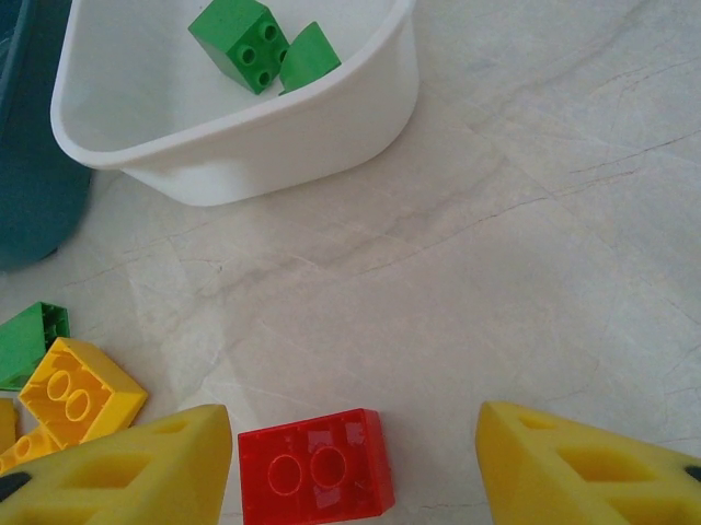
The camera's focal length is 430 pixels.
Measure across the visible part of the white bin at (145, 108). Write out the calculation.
Real size ≈ 15.7 cm
Opposite edges: (53, 102), (414, 102)
Size in the image = 414 - 53 = 361 px
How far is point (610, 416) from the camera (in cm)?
13.7
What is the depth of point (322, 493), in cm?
13.7
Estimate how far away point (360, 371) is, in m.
0.169
